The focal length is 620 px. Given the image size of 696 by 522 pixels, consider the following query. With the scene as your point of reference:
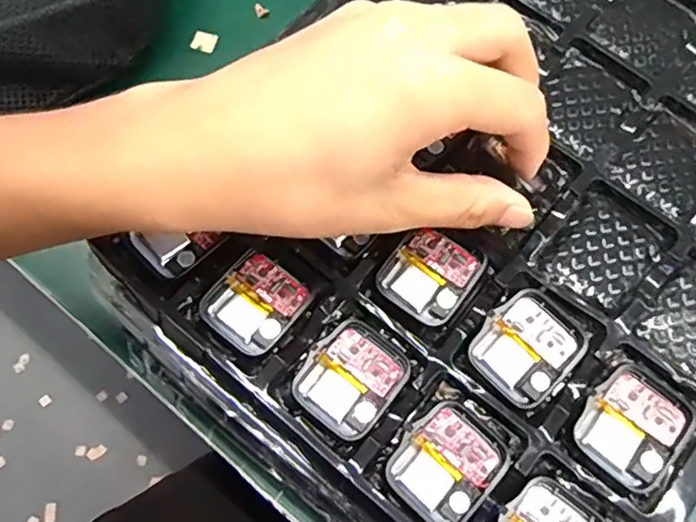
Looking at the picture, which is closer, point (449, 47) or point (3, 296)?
point (449, 47)

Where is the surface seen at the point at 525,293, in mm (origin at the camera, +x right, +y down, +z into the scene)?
(74, 13, 253)

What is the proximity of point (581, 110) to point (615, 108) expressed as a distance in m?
0.02

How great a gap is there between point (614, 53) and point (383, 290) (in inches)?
6.65

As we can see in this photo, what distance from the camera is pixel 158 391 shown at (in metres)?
0.34

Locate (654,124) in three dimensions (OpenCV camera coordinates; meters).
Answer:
(0.146, -0.065, 0.289)

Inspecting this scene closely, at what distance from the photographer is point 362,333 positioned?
25.9 cm

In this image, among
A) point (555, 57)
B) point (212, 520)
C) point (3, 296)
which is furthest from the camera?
point (3, 296)

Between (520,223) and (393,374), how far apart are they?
0.262ft

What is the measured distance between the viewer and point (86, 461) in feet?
3.30

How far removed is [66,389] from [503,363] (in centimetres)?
97.1

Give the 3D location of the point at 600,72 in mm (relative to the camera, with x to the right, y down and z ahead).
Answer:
(124, -93, 299)

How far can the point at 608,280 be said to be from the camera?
0.863 ft

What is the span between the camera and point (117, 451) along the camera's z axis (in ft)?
3.32

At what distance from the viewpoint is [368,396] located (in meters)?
0.25

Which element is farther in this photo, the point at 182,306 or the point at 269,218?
the point at 182,306

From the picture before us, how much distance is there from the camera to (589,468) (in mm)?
236

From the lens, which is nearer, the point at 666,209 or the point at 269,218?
the point at 269,218

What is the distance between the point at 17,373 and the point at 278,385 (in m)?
0.96

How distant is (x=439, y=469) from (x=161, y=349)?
14.2 cm

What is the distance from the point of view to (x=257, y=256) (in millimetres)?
267

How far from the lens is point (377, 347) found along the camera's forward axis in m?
0.26

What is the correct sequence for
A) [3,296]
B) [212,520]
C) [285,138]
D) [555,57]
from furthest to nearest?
1. [3,296]
2. [212,520]
3. [555,57]
4. [285,138]
